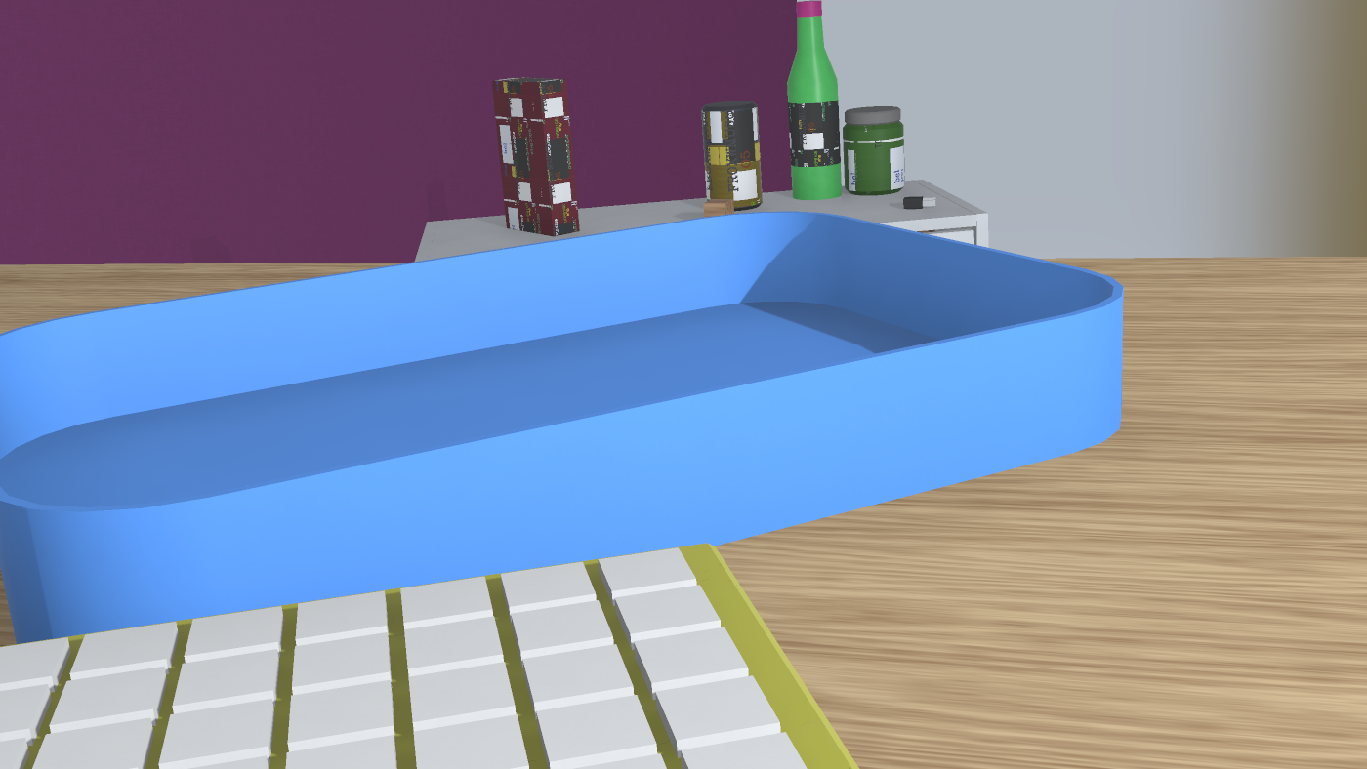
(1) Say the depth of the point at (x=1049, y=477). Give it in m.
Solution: 0.365 m.
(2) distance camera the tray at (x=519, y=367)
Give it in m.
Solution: 0.487 m.
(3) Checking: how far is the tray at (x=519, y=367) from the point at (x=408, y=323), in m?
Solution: 0.043 m.
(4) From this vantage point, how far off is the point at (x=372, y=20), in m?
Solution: 3.955 m.
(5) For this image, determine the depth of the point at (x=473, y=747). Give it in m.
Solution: 0.224 m.
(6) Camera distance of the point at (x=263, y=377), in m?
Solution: 0.482 m.
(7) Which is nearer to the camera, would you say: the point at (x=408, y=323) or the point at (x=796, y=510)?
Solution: The point at (x=796, y=510).
